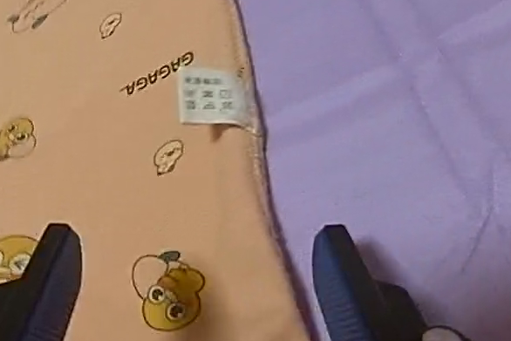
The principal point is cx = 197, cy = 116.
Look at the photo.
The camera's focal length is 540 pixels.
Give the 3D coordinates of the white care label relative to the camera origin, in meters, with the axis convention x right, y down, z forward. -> (0.003, -0.001, 0.165)
